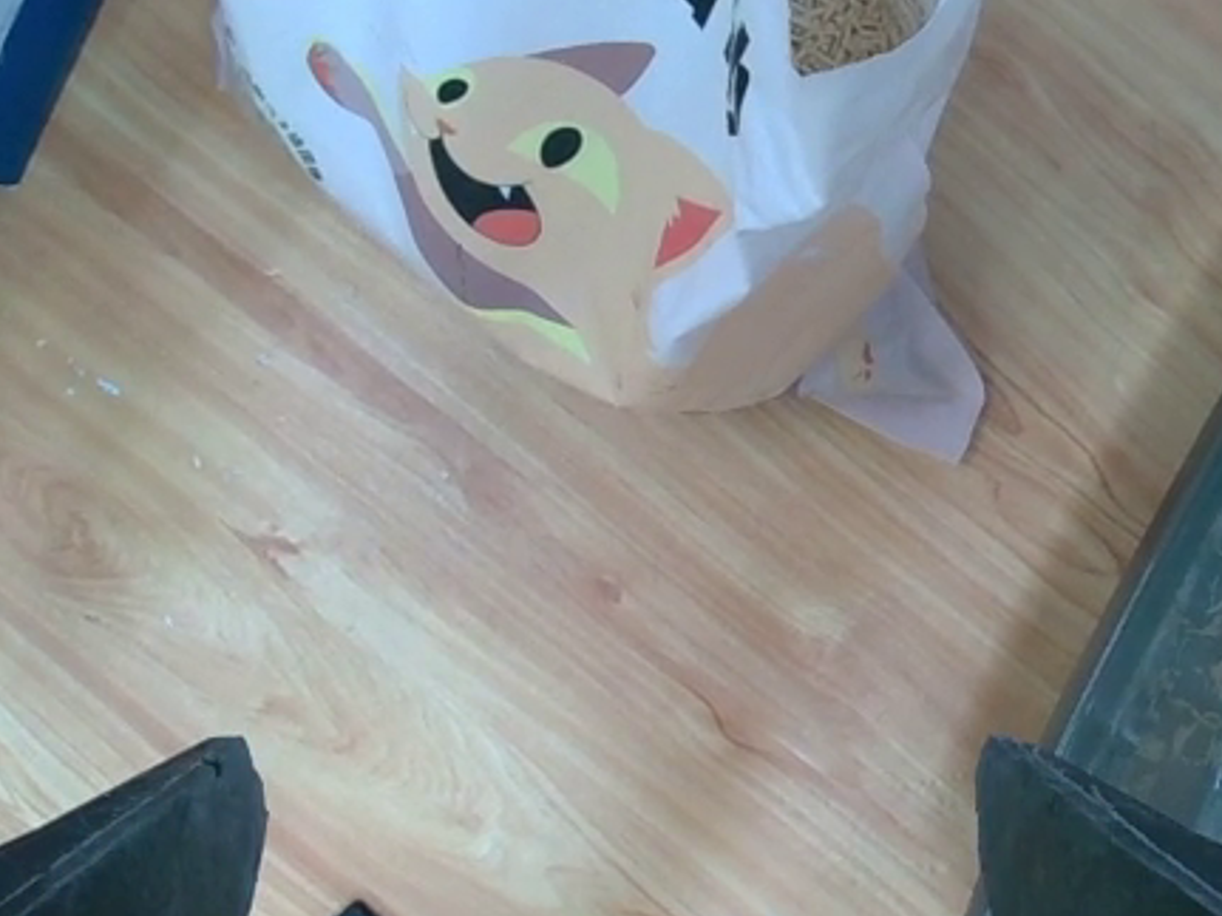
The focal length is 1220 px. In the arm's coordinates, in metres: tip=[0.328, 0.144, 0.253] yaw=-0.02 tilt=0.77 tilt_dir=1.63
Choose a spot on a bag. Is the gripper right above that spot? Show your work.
Bag: pixel (616, 126)
Where the gripper would land: (668, 599)
Error right in the image ≈ -0.002 m
Error up in the image ≈ 0.107 m
Image right, in the arm's axes = (cos(yaw), sin(yaw)) = (cos(-0.02), sin(-0.02)) = (1.000, -0.020)
Image up, in the arm's axes = (-sin(yaw), cos(yaw)) = (0.020, 1.000)
Move = error right × image right + error up × image up = -0.002 × (1.000, -0.020) + 0.107 × (0.020, 1.000) = (0.000, 0.107) m
New position = tip + move = (0.328, 0.144) + (0.000, 0.107) = (0.328, 0.251) m
Length of the move = √(0.000² + 0.107²) = 0.107 m
Lined up (within 0.02 m)? 0.107 ≥ 0.02, so no
